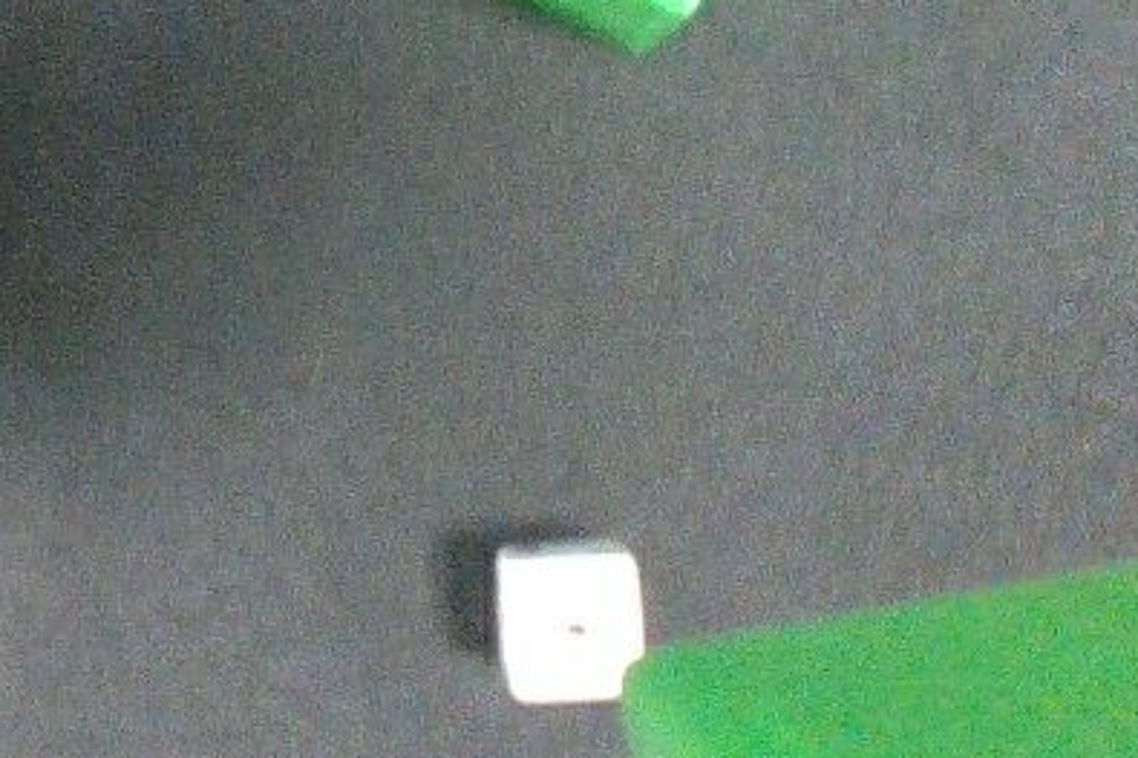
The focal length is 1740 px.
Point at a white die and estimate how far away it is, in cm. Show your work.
Location: (569, 595)
Edges: (570, 543), (570, 701)
Apparent size = 701 - 543 = 158 px
True size ≈ 1.9 cm
Depth = focal length × true size / apparent size = 1740 × 1.9 / 158 = 20.9 cm
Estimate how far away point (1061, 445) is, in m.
0.232
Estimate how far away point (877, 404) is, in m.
0.232
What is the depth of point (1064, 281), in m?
0.232
